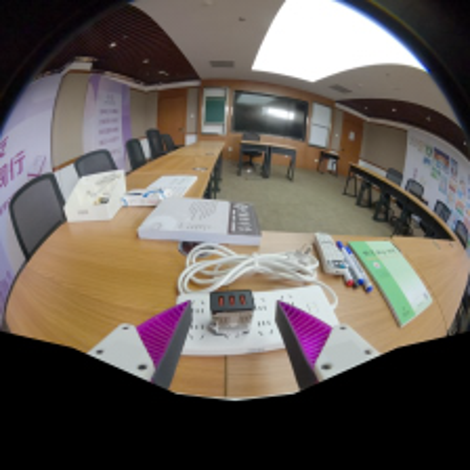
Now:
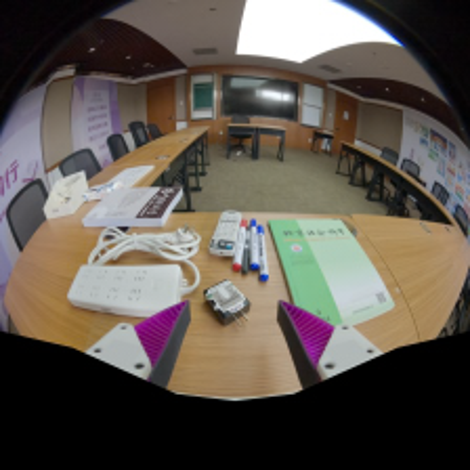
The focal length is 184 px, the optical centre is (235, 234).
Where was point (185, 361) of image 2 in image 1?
hidden
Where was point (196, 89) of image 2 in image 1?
[208, 102]
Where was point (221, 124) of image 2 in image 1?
[231, 140]
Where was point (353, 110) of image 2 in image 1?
[359, 130]
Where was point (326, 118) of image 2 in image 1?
[332, 138]
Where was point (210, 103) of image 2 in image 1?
[221, 118]
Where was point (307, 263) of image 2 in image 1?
[386, 276]
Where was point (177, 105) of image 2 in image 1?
[188, 118]
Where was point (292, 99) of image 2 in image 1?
[301, 118]
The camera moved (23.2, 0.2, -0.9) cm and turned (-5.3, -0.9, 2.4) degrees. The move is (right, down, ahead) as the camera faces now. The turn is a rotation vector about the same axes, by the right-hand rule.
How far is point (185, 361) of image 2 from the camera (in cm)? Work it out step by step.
Match in image 1: hidden, so can't triangulate
Depth by eye ≈ 18.6 cm
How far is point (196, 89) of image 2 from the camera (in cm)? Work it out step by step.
Match in image 1: (208, 102)
Lens distortion: too large to triangulate
Depth by eye ≈ 391.7 cm
